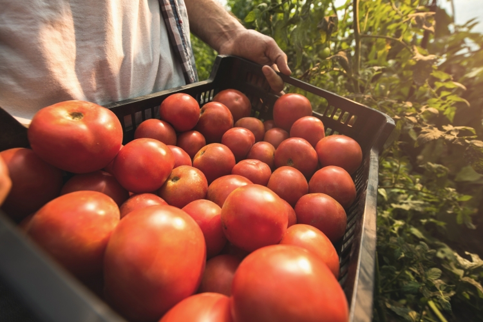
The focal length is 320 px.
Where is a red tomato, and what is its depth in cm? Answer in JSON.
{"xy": [76, 136], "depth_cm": 27.8}
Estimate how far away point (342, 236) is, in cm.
33.4
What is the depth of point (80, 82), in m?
0.368
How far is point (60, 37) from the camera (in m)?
0.341
